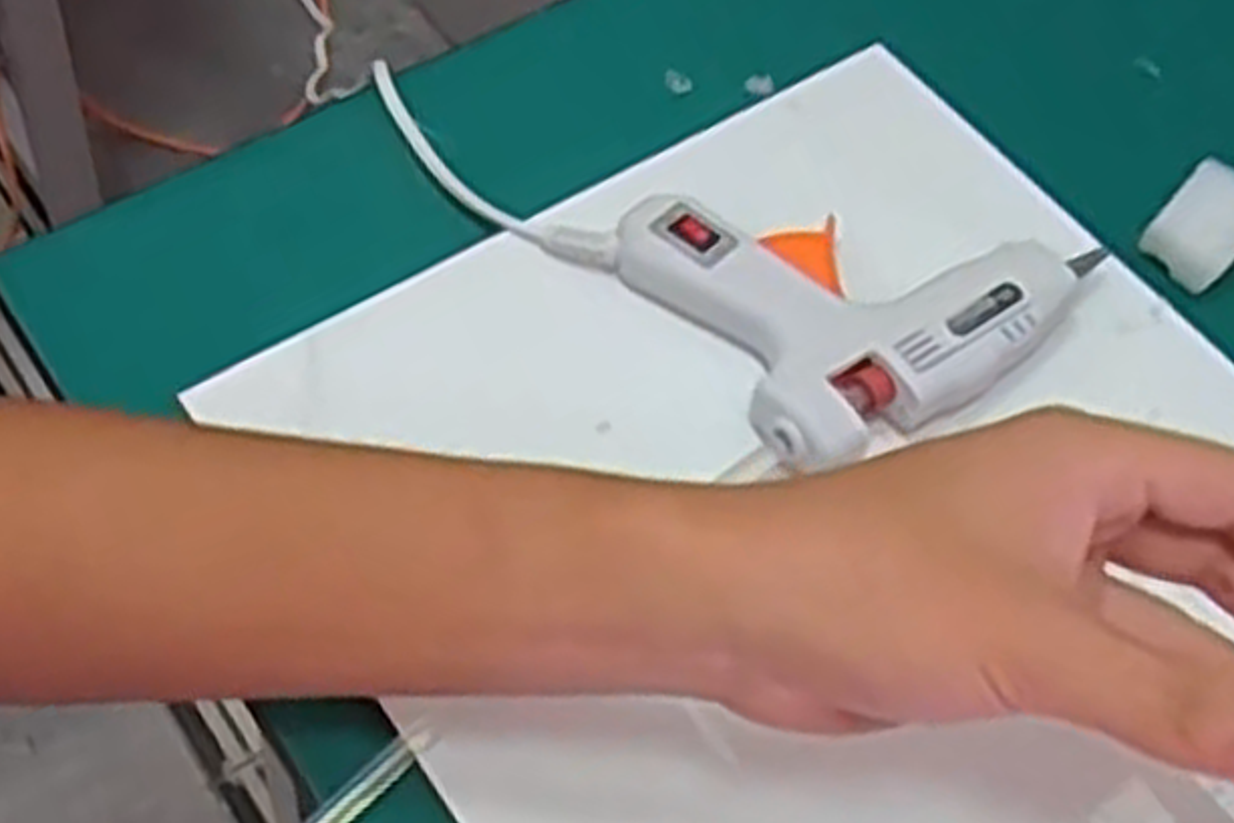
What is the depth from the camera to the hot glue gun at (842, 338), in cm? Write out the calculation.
Edges: (614, 257), (1066, 313)
Actual span parallel to the image plane ~ 14.9 cm
Apparent span = sqrt((1066 - 614)**2 + (313 - 257)**2) = 455 px
Focal length ~ 1530 px
Depth = focal length * actual span / apparent span = 1530 * 14.9 / 455 = 50.1 cm
